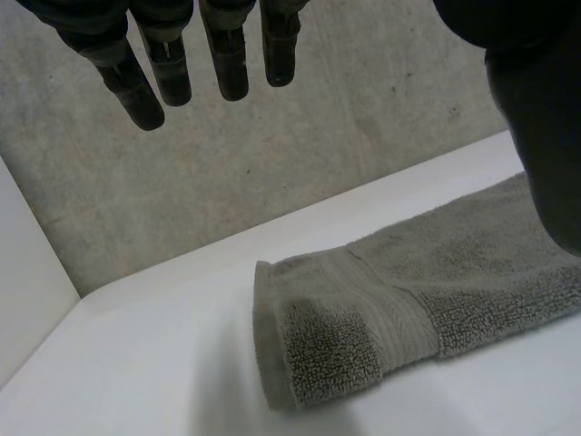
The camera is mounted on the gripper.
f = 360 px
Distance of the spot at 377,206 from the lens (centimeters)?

54.1cm.

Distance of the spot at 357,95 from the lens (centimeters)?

65.6cm.

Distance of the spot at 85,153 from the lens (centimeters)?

58.9cm.

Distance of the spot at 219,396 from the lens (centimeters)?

24.8cm.

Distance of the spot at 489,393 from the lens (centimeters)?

18.4cm.

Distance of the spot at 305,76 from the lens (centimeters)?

63.1cm.

